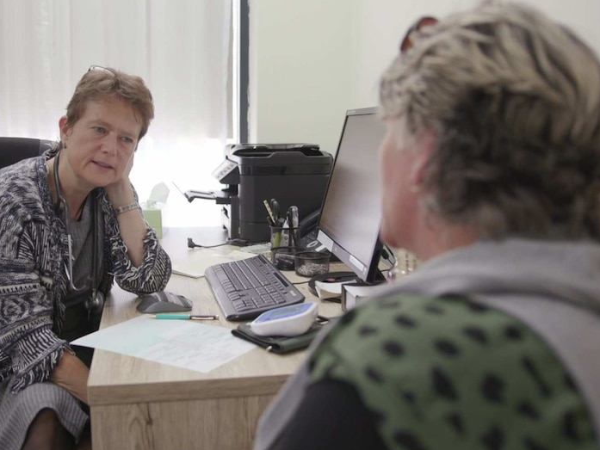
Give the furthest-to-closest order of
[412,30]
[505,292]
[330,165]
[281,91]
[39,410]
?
1. [281,91]
2. [330,165]
3. [39,410]
4. [412,30]
5. [505,292]

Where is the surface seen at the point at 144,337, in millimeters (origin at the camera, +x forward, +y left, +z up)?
(1271, 321, -232)

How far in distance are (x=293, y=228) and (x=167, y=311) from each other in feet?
1.97

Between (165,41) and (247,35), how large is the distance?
395mm

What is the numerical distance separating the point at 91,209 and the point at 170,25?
57.6 inches

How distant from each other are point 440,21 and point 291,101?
7.01 ft

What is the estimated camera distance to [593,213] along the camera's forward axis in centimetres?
61

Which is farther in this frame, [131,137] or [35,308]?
[131,137]

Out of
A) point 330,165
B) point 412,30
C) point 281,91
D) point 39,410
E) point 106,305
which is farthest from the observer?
point 281,91

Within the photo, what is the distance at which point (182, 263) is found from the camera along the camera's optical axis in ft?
6.44

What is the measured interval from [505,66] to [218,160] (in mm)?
2499

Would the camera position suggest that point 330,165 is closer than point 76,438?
No

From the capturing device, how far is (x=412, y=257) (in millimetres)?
1212

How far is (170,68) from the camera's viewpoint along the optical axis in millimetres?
2878

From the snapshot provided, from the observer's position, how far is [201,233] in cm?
257

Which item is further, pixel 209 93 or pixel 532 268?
pixel 209 93

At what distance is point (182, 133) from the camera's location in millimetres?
2928

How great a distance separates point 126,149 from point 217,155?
136 cm

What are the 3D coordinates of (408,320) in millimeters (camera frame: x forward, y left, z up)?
(524, -90, -79)

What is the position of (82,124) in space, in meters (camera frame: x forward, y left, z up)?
(1.58, 0.56, 0.26)

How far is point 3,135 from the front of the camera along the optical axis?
2760 millimetres

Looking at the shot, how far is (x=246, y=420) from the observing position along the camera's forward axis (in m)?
1.11

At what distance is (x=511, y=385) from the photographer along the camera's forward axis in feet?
1.61
